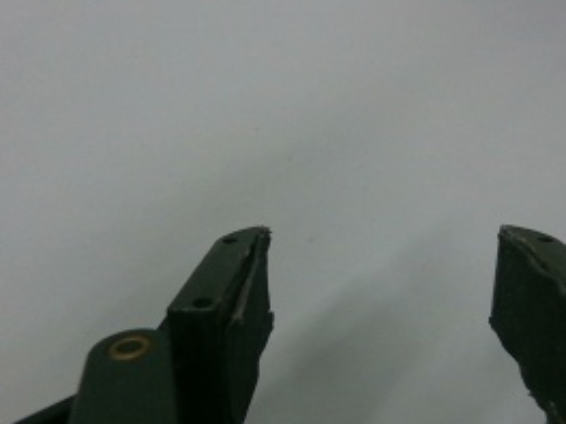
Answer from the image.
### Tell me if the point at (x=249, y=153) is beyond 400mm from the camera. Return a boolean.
false

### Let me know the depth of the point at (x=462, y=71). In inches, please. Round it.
7

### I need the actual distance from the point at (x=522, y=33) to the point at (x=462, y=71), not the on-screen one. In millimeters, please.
37

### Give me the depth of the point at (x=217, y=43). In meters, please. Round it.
0.20

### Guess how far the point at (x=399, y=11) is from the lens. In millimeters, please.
200

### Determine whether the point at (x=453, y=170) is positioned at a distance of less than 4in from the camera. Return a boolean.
false

